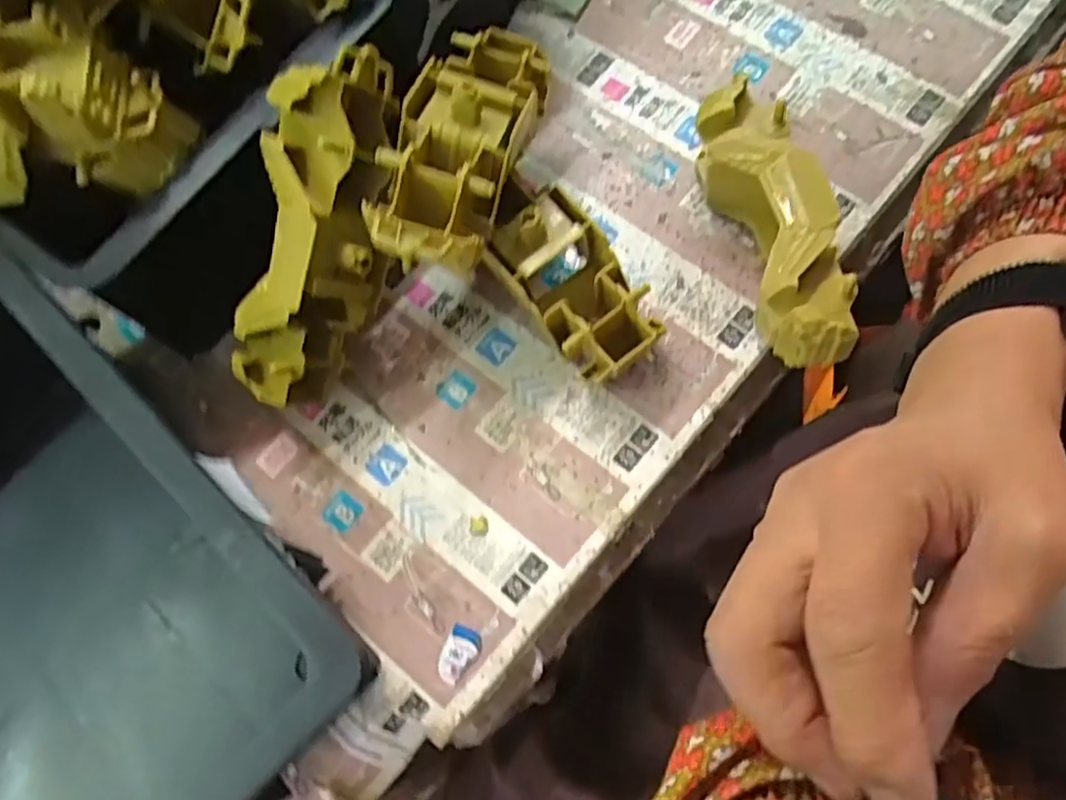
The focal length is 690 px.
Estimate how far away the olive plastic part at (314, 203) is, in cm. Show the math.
Edges: (346, 50), (293, 397)
Real size ≈ 18.1 cm
Size in the image = √((346 − 293)² + (397 − 50)²) = 351 px
Distance = focal length × real size / size in the image = 690 × 18.1 / 351 = 35.6 cm
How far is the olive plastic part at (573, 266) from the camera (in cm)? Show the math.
Edges: (506, 188), (648, 353)
Real size ≈ 12.2 cm
Size in the image = √((648 − 506)² + (353 − 188)²) = 218 px
Distance = focal length × real size / size in the image = 690 × 12.2 / 218 = 38.6 cm
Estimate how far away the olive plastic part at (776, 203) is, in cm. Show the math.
Edges: (727, 84), (842, 361)
Real size ≈ 16.7 cm
Size in the image = √((842 − 727)² + (361 − 84)²) = 300 px
Distance = focal length × real size / size in the image = 690 × 16.7 / 300 = 38.4 cm
